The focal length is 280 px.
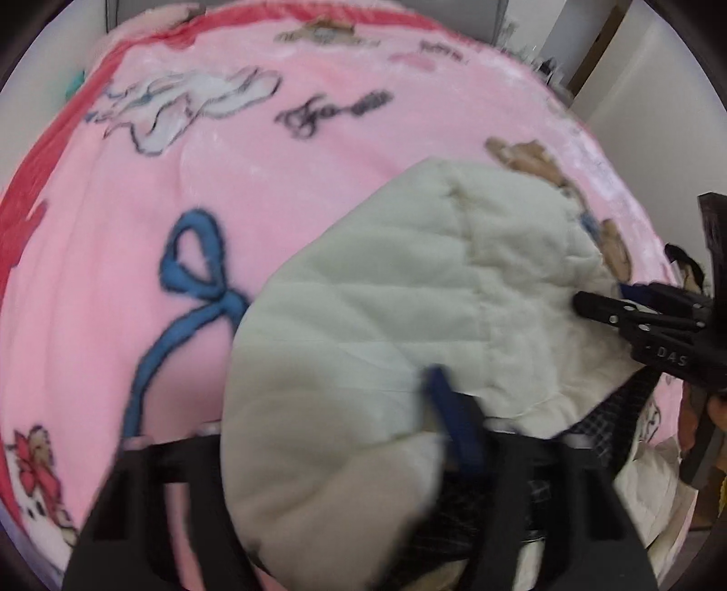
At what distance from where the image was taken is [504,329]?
0.466 ft

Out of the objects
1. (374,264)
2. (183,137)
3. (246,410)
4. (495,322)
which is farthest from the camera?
(183,137)

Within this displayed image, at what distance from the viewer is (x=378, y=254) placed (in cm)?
12.1

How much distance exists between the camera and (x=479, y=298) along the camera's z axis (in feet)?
0.46

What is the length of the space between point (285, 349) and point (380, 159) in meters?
0.18

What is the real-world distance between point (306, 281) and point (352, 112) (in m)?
0.22

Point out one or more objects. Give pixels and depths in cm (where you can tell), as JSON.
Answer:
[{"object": "doorway", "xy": [595, 59]}, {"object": "pink blanket", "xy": [136, 205], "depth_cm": 15.3}, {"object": "white quilted jacket", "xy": [386, 282], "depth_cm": 12.3}]

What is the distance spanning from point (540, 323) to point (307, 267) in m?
0.14

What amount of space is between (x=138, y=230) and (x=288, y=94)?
0.682 feet

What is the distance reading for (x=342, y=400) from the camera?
8.8 cm

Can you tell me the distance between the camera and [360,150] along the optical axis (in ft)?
0.67

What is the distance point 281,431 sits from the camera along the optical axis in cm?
7.6

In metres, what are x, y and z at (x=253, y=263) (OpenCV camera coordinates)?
(-0.063, -0.025, 0.153)

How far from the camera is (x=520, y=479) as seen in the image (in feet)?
0.17

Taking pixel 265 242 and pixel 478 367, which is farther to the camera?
pixel 265 242

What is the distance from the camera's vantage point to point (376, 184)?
19.2cm

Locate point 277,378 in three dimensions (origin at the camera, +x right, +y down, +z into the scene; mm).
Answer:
(-28, 23, 88)

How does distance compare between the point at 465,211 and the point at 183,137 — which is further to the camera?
the point at 183,137
